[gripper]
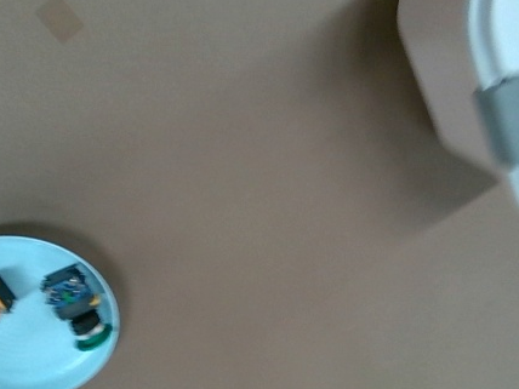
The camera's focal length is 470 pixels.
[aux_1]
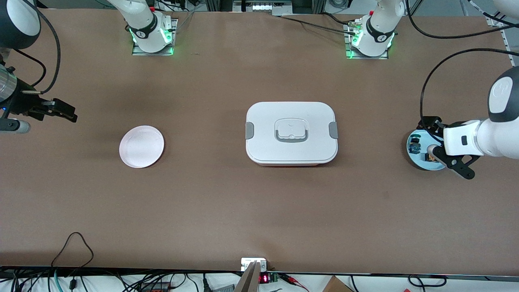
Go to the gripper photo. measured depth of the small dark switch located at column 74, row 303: 41.5 cm.
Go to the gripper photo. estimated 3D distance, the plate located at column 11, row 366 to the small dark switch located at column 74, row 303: 11.7 cm.
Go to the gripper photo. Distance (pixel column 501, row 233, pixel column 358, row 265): 18.0 cm.
